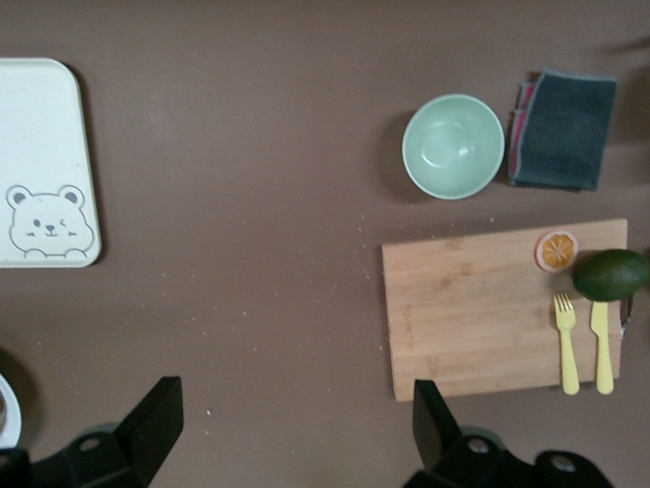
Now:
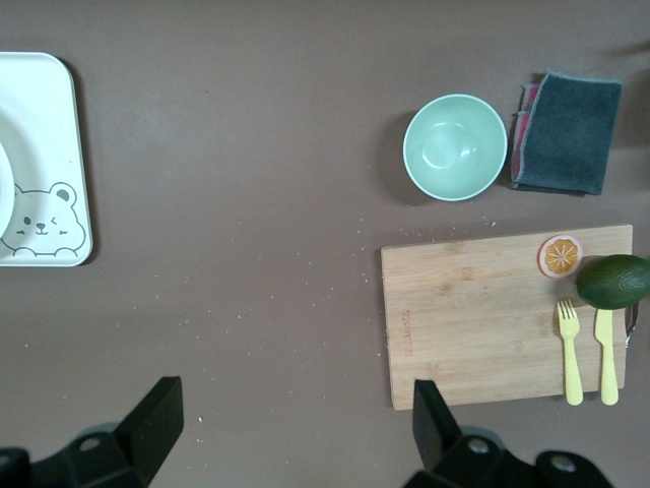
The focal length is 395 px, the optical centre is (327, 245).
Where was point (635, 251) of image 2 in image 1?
[630, 245]
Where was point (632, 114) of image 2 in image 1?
[627, 111]
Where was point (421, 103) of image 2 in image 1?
[420, 103]
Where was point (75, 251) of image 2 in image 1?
[84, 252]
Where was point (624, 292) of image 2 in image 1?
[618, 285]
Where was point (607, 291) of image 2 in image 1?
[602, 284]
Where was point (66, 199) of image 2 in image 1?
[74, 202]
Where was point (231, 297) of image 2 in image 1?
[236, 294]
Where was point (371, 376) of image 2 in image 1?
[373, 369]
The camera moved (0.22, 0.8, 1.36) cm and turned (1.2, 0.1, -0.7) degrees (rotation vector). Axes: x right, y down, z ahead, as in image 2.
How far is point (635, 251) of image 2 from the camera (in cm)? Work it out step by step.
Match in image 1: (630, 245)
Lens distortion: small
Corrected for the turn = (630, 245) rotated by (-1.2, -0.1, 0.7) degrees = (629, 257)
Disparity in x = 629 - 635 = -6 px, too small to triangulate
Depth by eye: about 52.3 cm
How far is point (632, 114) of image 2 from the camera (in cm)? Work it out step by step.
Match in image 1: (627, 111)
Lens distortion: small
Corrected for the turn = (627, 111) rotated by (-1.2, -0.1, 0.7) degrees = (625, 124)
Disparity in y = 124 - 114 = 10 px
Pixels from centre = 124 - 245 = -121 px
Depth = (focal length * move down - pixels from centre * move ahead) / disparity = (395 * 0.8 - (-121) * 1.36) / 10 = (316 - (-164.56)) / 10 = 480.56 / 10 = 48.1 cm
